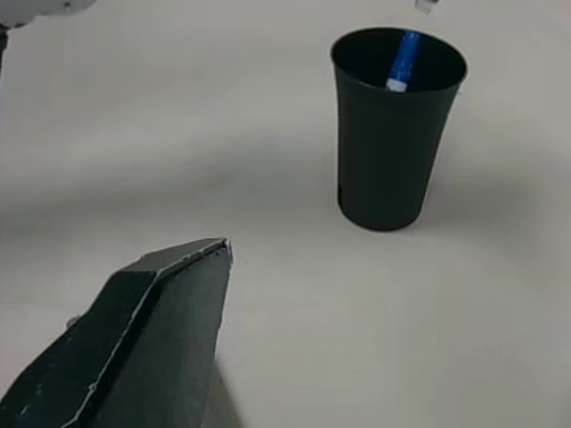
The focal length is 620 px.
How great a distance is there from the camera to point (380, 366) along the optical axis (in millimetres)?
309

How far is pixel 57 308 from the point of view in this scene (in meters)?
0.34

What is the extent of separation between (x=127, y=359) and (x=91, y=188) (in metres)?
0.35

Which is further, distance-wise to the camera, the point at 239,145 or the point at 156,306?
the point at 239,145

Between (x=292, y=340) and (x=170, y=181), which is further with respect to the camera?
(x=170, y=181)

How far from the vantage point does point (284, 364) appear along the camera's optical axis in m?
0.31

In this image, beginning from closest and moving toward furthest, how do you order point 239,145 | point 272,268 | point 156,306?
1. point 156,306
2. point 272,268
3. point 239,145

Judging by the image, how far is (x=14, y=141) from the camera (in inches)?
17.39

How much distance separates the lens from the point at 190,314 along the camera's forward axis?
8.8cm

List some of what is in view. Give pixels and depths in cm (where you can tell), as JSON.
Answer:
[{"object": "blue-capped marker", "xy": [403, 60], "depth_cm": 35.5}, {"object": "cup", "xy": [396, 129]}]

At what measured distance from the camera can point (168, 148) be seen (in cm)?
43.6

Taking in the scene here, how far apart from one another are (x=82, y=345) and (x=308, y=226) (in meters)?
0.31

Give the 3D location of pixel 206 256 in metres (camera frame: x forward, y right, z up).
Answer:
(0.096, -0.012, -0.006)

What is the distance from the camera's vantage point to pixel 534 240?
0.38 meters

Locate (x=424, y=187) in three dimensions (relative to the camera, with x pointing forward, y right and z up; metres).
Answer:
(0.372, 0.085, 0.016)

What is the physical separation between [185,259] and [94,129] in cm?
38.6

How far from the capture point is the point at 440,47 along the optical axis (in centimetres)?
35.3

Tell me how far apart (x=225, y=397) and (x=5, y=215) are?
18.3 cm
